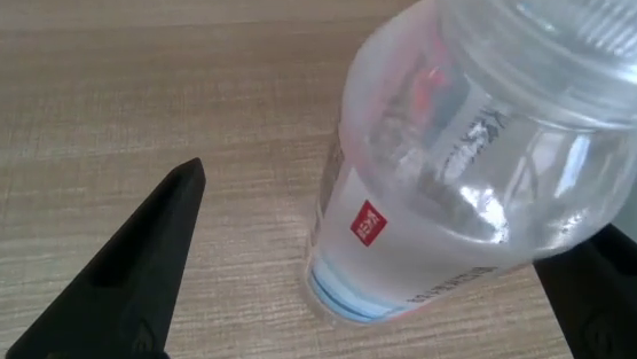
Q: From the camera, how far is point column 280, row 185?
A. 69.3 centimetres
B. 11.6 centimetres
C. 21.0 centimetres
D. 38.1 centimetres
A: C
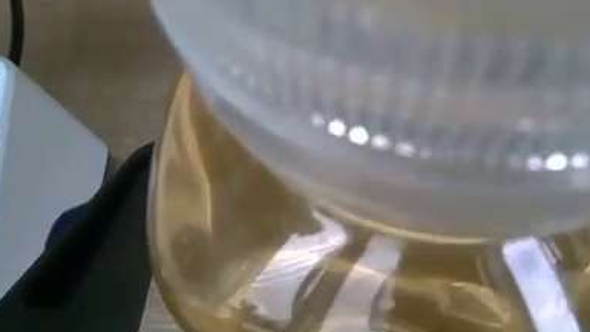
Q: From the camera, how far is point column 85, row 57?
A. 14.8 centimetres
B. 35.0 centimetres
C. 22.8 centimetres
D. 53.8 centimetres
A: C
